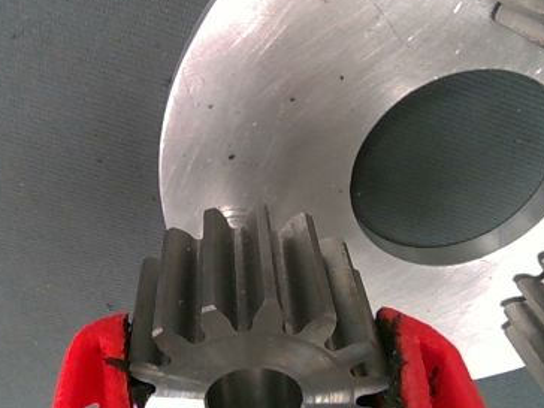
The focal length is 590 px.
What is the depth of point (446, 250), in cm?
14.9
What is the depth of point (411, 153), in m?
0.137
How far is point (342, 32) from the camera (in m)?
0.116
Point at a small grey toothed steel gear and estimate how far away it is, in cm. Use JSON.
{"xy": [256, 345], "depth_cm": 8.2}
